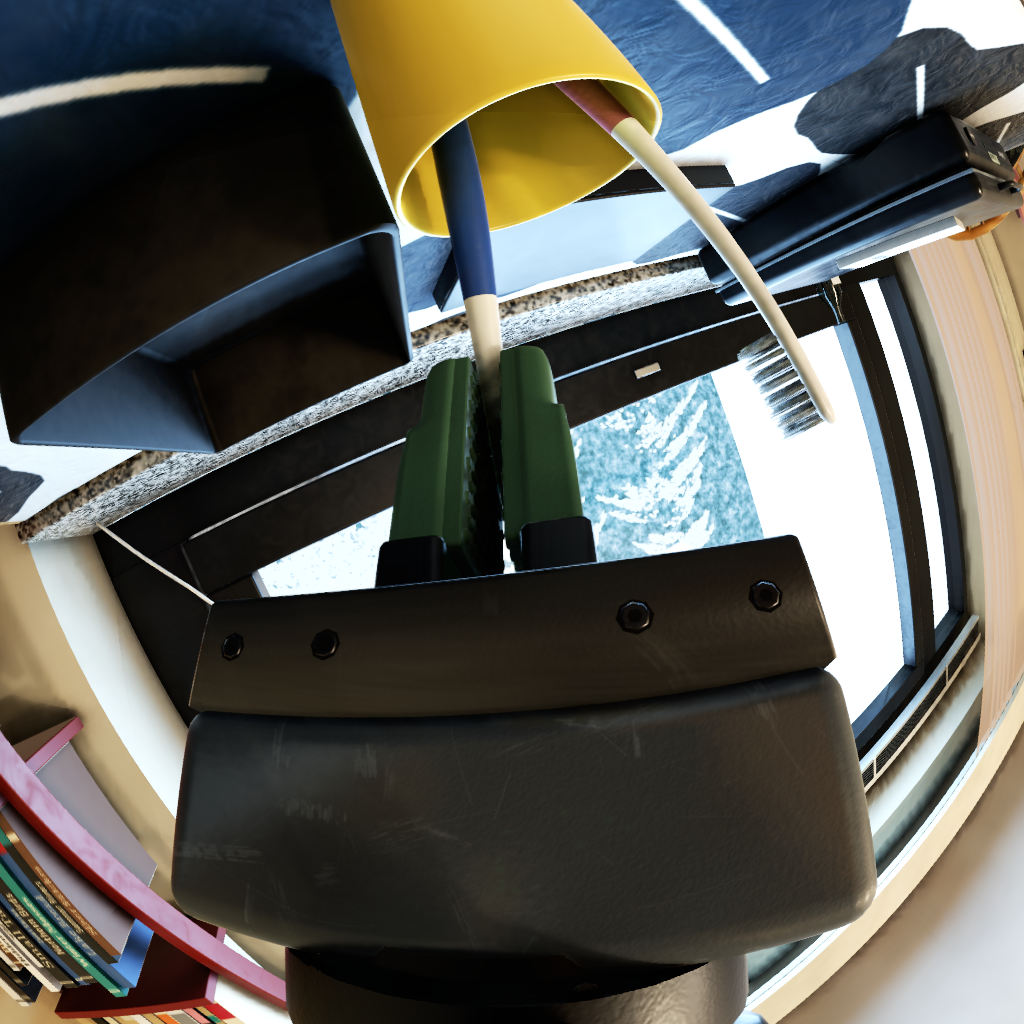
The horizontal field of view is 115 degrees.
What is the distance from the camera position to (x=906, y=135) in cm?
29.4

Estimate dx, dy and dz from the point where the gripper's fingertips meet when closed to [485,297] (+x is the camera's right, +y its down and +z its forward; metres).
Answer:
(-0.003, -0.024, -0.016)

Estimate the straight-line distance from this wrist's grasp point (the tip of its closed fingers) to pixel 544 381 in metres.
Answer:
0.03

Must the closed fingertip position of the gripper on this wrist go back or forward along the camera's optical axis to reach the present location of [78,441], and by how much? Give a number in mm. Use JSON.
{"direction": "forward", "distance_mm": 51}

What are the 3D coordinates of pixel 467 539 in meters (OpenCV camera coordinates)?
(-0.008, 0.005, 0.086)

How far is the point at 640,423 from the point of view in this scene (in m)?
14.47

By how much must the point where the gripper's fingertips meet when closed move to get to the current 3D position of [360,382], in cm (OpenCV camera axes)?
(-11.5, -7.4, 24.7)

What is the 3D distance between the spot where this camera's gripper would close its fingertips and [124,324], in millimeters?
140

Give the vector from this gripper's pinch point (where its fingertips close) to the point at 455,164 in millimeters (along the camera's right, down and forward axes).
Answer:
(-11, -59, -25)

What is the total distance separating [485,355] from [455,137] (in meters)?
0.06

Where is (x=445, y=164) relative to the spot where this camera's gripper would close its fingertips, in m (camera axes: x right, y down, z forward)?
(-0.013, -0.059, -0.024)

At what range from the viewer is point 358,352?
373 millimetres

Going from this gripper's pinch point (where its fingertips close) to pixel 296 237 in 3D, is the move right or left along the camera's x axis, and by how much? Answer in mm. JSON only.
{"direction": "left", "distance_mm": 69}

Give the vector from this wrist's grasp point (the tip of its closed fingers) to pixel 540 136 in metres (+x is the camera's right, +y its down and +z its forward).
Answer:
(0.012, -0.096, 0.005)

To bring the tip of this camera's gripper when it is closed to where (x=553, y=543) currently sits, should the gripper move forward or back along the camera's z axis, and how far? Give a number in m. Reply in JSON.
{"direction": "back", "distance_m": 0.051}

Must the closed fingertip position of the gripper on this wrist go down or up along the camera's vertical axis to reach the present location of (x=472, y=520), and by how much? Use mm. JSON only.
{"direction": "down", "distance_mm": 28}

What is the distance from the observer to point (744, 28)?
0.16 metres

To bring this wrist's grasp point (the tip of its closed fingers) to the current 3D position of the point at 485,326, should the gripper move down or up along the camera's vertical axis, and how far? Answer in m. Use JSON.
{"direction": "up", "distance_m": 0.017}
